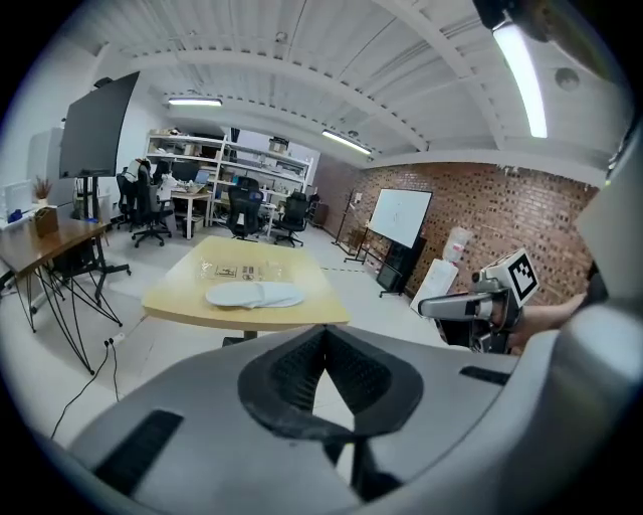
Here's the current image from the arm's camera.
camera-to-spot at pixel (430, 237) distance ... 7.2 ft
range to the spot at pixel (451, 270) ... 5.4 ft
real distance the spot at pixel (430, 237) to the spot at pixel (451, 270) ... 2.4 ft
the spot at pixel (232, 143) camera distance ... 7.8 ft
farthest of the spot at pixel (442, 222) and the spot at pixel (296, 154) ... the spot at pixel (296, 154)
